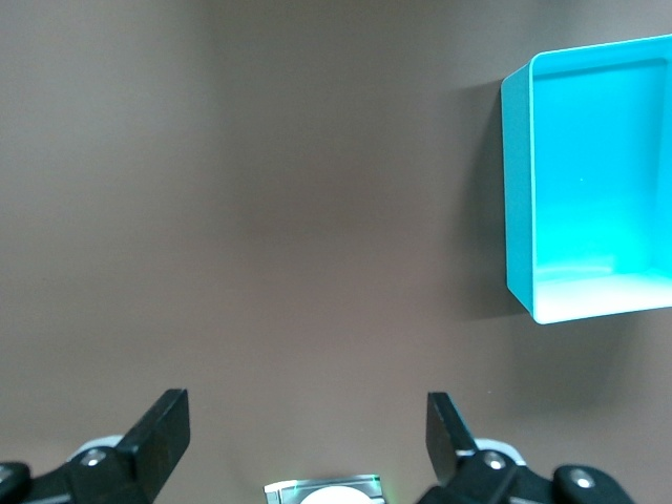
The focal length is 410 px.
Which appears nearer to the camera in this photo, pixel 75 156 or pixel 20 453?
pixel 75 156

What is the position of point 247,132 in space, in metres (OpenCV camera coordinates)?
(-0.122, -0.162, 0.543)

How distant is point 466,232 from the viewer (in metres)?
0.588

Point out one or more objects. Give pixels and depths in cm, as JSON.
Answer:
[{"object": "blue box", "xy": [520, 190], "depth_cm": 51.3}]

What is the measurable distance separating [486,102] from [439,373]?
40.8 centimetres

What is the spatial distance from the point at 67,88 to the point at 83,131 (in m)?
0.055

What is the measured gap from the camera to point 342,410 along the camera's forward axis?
2.146 ft

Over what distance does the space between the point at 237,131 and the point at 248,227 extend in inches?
5.13

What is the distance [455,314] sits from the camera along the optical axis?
2.031ft

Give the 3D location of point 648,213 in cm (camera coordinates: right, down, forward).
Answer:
(45.4, -5.9, 58.9)

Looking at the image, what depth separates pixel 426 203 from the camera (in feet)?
1.887

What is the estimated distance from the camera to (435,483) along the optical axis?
69.8cm

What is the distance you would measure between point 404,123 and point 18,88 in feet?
1.655

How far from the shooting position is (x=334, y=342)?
62.4cm

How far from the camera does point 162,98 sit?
0.529 m

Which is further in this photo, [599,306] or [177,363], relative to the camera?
[177,363]

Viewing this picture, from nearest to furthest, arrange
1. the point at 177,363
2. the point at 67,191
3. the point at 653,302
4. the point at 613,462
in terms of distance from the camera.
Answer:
the point at 653,302 < the point at 67,191 < the point at 177,363 < the point at 613,462

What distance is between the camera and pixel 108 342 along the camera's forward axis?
0.611 meters
